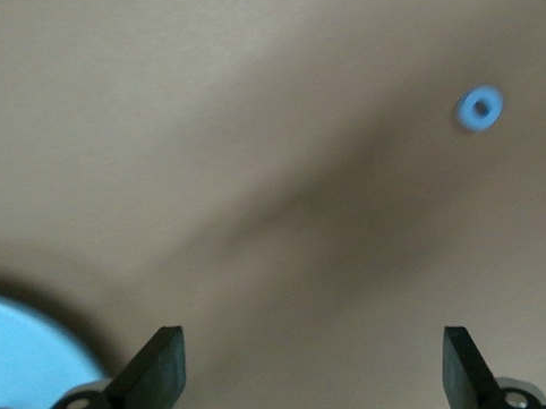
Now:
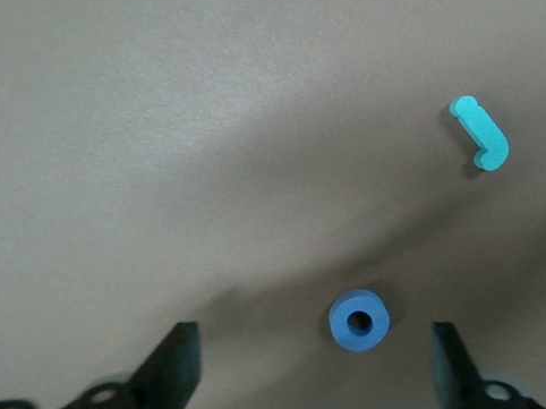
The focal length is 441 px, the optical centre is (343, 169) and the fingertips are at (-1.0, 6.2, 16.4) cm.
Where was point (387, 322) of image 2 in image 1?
[501, 105]
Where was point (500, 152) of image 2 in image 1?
out of view
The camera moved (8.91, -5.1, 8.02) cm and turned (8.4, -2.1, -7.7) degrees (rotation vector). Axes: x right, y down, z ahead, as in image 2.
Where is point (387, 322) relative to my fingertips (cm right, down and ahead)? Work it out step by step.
In image 1: (501, 105)
Lens distortion: small
Without the rotation = (501, 105) rotated by (-8.4, 2.1, 7.7) degrees = (521, 192)
Disparity in x = 521 − 387 = 134 px
Pixels from centre = 521 − 343 = 178 px
Depth = (focal length × move right − pixels from centre × move ahead) ÷ disparity = (441 × 8.91 − 178 × 8.02) ÷ 134 = (3929.31 − 1427.56) ÷ 134 = 2501.75 ÷ 134 = 18.7 cm
Right of the camera = (x − centre x) × depth ÷ focal length = (387 − 343) × 18.7 ÷ 441 = 1.9 cm
Down from the camera = (y − centre y) × depth ÷ focal length = (322 − 169) × 18.7 ÷ 441 = 6.5 cm
Offset = (right, down, depth) − fingertips = (1.9, 6.5, 18.7) − (-1.0, 6.2, 16.4) = (2.9, 0.3, 2.3) cm
Between the fingers? no
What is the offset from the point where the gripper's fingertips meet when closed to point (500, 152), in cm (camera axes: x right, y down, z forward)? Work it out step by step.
In image 1: out of view, so can't triangulate
Depth by eye ≈ 18.3 cm
Right of the camera = (x − centre x) × depth ÷ focal length = (500 − 343) × 18.3 ÷ 441 = 6.5 cm
Down from the camera = (y − centre y) × depth ÷ focal length = (152 − 169) × 18.3 ÷ 441 = -0.7 cm
Offset = (right, down, depth) − fingertips = (6.5, -0.7, 18.3) − (-1.0, 6.2, 16.4) = (7.5, -6.9, 1.9) cm
Between the fingers? no
